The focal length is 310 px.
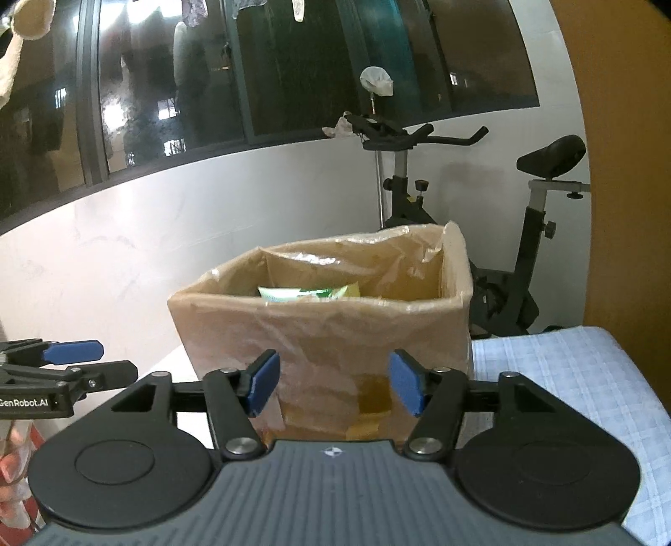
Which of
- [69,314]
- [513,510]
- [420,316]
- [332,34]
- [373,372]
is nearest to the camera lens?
[513,510]

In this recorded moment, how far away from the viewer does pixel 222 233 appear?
3.885ft

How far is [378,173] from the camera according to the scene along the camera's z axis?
1.61 metres

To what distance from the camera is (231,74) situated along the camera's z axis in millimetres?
1181

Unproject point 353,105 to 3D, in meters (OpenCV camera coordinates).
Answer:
(0.096, -0.969, 1.561)

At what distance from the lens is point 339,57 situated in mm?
1453

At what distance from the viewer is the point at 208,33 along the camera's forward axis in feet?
3.48

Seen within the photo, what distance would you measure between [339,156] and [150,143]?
2.940ft

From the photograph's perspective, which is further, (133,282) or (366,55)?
(366,55)

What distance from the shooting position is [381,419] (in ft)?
0.77

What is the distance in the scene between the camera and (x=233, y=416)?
0.219 ft

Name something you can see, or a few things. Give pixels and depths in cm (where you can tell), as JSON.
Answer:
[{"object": "green snack packet", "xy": [310, 293]}, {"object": "pale checked cloth", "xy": [562, 378], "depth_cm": 33.9}]

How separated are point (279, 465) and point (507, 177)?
4.190ft

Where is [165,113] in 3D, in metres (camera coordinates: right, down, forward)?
(-0.742, -0.718, 1.069)

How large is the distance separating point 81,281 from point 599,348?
1.47 meters

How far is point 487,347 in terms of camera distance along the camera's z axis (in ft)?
1.53

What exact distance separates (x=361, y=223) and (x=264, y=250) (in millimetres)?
1174

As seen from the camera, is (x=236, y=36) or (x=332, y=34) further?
(x=332, y=34)
